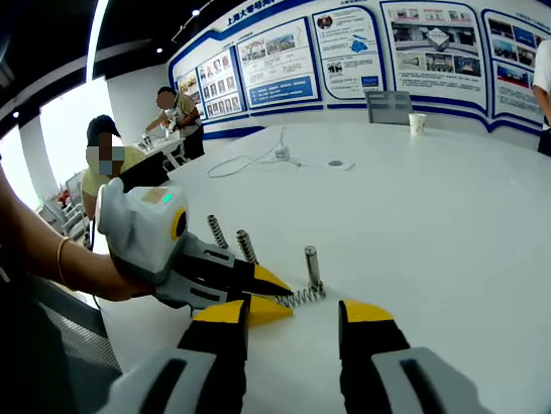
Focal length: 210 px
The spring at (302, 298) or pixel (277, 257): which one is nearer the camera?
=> the spring at (302, 298)
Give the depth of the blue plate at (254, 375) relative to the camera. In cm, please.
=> There isn't a blue plate in this view.
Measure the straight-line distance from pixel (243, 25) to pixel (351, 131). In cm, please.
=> around 263 cm
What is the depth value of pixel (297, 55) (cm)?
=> around 198 cm
